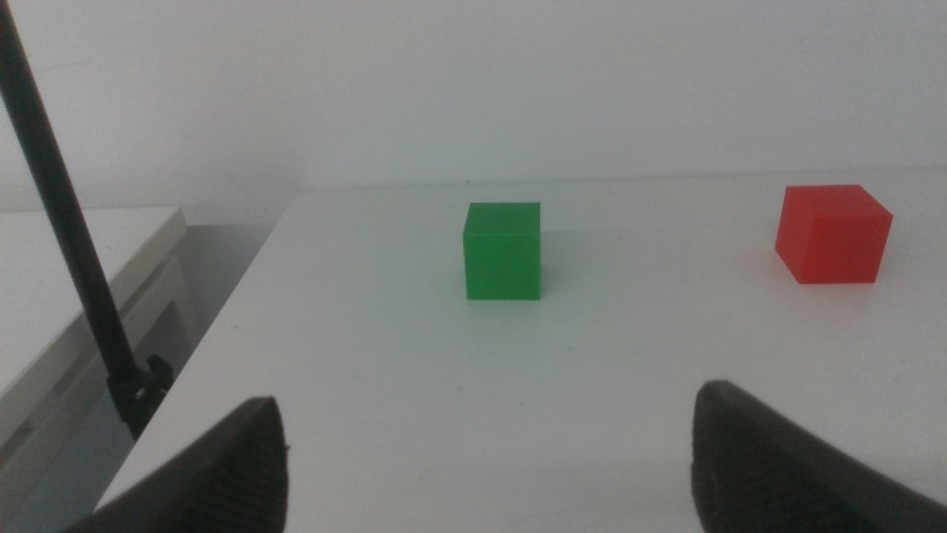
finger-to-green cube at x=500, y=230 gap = 340 millimetres
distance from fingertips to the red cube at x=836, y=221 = 410 millimetres
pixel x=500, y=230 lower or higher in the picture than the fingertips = higher
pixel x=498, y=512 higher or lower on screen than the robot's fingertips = lower
